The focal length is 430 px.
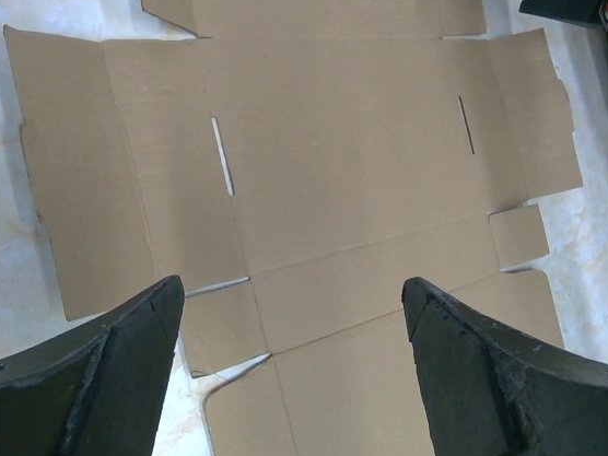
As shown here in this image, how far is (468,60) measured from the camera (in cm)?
44.6

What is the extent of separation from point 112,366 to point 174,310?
4.7 centimetres

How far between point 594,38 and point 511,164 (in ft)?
0.838

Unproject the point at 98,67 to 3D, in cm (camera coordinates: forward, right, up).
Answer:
(28.4, -13.8, 10.8)

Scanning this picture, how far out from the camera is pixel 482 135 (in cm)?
44.1

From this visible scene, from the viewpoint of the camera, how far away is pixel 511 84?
471 millimetres

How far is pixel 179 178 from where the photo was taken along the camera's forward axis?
29.9cm

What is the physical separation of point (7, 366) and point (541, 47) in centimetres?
59.3

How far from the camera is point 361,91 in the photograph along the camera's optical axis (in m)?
0.379

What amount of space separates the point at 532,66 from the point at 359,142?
269 mm

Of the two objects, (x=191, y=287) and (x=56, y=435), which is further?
(x=191, y=287)

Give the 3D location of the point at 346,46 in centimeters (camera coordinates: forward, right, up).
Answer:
(37.8, 3.7, 16.0)

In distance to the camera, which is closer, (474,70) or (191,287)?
(191,287)

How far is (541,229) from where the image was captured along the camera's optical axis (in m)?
0.465

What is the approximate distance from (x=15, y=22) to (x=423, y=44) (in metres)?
0.341

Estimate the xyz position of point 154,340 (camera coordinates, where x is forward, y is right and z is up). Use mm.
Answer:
(120, -42, -32)

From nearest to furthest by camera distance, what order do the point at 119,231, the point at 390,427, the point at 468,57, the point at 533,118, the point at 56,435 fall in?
the point at 56,435 < the point at 119,231 < the point at 390,427 < the point at 468,57 < the point at 533,118

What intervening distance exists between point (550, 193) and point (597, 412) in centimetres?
49.0

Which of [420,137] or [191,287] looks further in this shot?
[420,137]

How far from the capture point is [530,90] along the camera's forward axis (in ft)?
1.593

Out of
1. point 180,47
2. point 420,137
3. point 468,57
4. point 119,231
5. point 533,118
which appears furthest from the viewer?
point 533,118

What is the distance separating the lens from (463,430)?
99 mm

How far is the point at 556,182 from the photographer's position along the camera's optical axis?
48.6cm
